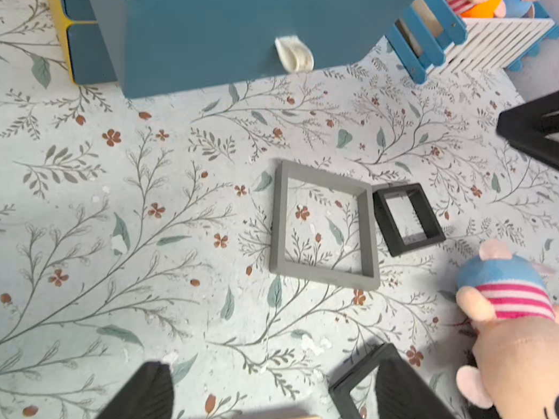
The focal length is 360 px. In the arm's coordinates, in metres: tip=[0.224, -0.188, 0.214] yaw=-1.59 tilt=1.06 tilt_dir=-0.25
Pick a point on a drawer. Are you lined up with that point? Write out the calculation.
Drawer: pixel (195, 28)
Spot straight below the gripper: (174, 395)
Gap right in the picture ≈ -0.037 m, after correcting for the viewing angle (in raw pixels, the point is right of the landing spot)
Gap up in the picture ≈ 0.134 m
Picture right, in the arm's axes = (cos(yaw), sin(yaw)) = (cos(-1.59), sin(-1.59)) = (-0.019, -1.000)
Picture up, in the arm's axes = (-sin(yaw), cos(yaw)) = (1.000, -0.019)
Move = gap right × picture right + gap up × picture up = -0.037 × (-0.019, -1.000) + 0.134 × (1.000, -0.019) = (0.135, 0.034) m
Target = tip + move = (0.224, -0.188) + (0.135, 0.034) = (0.359, -0.154) m
Length of the move = √(0.135² + 0.034²) = 0.139 m
Lined up (within 0.02 m)? 0.139 ≥ 0.02, so no
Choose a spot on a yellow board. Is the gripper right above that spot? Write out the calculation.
Yellow board: pixel (63, 21)
Spot straight below the gripper: (174, 395)
Gap right in the picture ≈ -0.130 m
Gap up in the picture ≈ 0.234 m
Picture right, in the arm's axes = (cos(yaw), sin(yaw)) = (cos(-1.59), sin(-1.59)) = (-0.019, -1.000)
Picture up, in the arm's axes = (-sin(yaw), cos(yaw)) = (1.000, -0.019)
Move = gap right × picture right + gap up × picture up = -0.130 × (-0.019, -1.000) + 0.234 × (1.000, -0.019) = (0.236, 0.126) m
Target = tip + move = (0.224, -0.188) + (0.236, 0.126) = (0.460, -0.062) m
Length of the move = √(0.236² + 0.126²) = 0.268 m
Lined up (within 0.02 m)? 0.268 ≥ 0.02, so no
